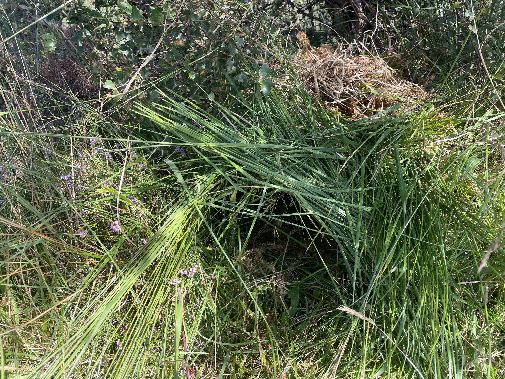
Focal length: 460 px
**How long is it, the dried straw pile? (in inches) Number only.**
13.4

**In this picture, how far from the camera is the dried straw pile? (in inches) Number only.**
45.9

